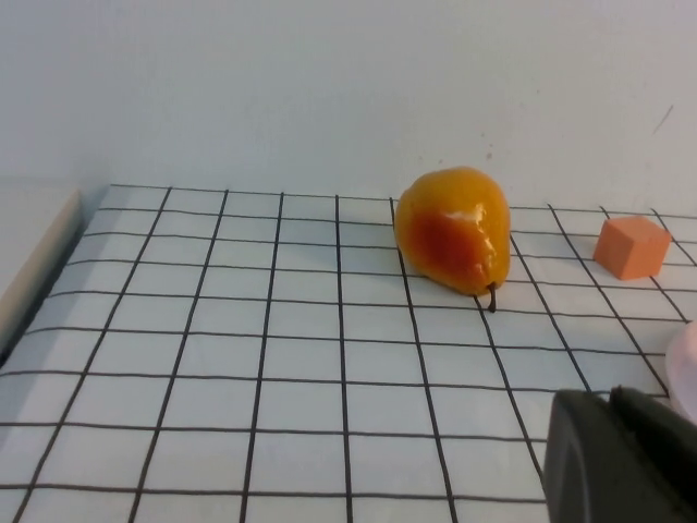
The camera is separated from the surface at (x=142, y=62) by 550 millimeters.
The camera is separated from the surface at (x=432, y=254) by 471 millimeters.
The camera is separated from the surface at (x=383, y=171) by 607 millimeters.
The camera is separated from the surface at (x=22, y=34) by 535 millimeters.
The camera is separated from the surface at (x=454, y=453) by 362 millimeters.
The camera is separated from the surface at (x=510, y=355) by 439 millimeters.
